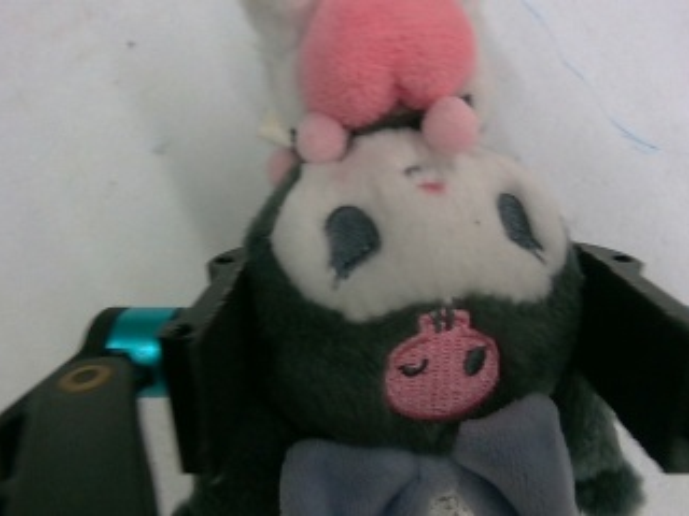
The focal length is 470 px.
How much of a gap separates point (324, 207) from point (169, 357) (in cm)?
2.9

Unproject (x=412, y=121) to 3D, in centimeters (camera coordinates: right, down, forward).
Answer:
(1.0, -2.0, 6.7)

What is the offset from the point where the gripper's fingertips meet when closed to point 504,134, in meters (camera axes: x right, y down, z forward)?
(0.028, -0.039, 0.011)

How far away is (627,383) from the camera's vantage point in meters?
0.07

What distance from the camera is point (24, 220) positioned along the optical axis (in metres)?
0.13

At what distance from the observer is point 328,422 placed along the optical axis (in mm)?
64

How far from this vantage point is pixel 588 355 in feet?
0.26

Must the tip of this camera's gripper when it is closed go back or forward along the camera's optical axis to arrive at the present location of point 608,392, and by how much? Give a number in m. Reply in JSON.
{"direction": "back", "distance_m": 0.037}

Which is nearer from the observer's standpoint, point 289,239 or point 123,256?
point 289,239

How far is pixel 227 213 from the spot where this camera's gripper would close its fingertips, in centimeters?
5.1

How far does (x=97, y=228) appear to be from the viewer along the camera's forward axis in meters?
0.13

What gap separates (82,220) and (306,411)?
9.7 cm

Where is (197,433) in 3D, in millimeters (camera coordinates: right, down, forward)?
(-20, 24, 66)

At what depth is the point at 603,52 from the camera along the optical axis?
123mm

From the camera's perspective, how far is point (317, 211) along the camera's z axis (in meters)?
0.06

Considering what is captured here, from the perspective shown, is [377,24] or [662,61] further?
[662,61]

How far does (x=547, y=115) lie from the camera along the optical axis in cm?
12.2

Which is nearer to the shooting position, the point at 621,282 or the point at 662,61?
the point at 621,282

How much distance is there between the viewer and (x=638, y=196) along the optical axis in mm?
119

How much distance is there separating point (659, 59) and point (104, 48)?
15.3cm

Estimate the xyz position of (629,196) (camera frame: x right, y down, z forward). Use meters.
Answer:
(0.075, -0.016, 0.119)

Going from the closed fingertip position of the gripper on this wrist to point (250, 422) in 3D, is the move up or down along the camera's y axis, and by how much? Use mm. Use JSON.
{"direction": "down", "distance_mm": 19}

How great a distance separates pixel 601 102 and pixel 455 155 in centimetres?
8.4

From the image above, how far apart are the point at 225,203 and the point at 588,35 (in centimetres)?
10.9

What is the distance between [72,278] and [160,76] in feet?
0.20
